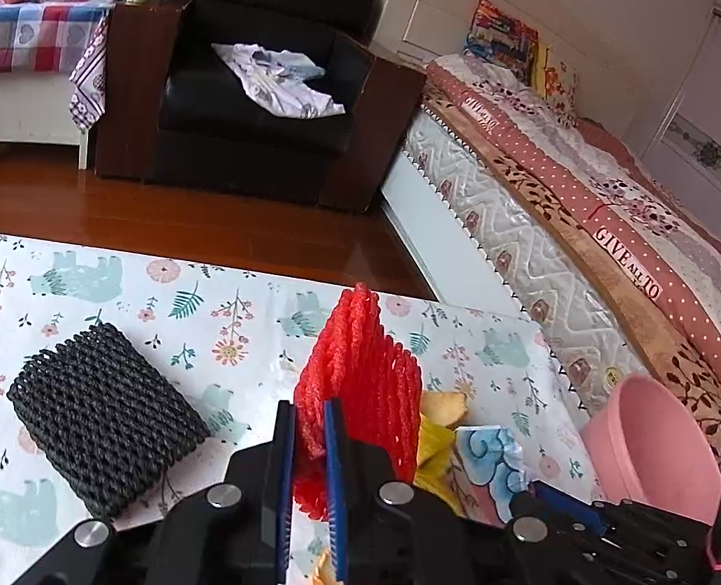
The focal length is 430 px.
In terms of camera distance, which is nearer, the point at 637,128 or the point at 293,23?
the point at 293,23

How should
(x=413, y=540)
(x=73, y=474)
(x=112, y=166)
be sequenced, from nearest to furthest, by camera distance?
(x=413, y=540), (x=73, y=474), (x=112, y=166)

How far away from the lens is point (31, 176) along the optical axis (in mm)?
995

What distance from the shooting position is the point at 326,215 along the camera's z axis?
1.40m

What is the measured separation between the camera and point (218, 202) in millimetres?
1234

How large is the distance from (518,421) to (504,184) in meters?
0.73

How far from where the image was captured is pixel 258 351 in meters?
0.28

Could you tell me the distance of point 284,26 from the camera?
1.34 m

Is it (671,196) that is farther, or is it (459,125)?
(671,196)

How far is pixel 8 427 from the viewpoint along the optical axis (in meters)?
0.16

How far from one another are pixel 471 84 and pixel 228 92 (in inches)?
29.39

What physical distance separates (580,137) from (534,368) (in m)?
1.64

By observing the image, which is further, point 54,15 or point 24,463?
point 54,15

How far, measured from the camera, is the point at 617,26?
1.79 metres

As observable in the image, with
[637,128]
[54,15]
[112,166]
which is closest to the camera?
[54,15]

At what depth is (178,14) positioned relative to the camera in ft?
2.78

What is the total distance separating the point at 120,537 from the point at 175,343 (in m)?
0.21

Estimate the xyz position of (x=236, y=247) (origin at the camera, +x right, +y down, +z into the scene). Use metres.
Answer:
(-0.332, -0.123, 1.124)

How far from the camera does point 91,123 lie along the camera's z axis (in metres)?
0.95

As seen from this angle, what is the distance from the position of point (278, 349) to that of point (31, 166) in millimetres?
1291

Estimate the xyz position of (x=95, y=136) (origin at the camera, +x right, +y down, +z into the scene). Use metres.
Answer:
(-0.785, -0.484, 1.060)

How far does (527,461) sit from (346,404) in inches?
9.29

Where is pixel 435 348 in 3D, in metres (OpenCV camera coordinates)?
(0.062, 0.046, 0.349)
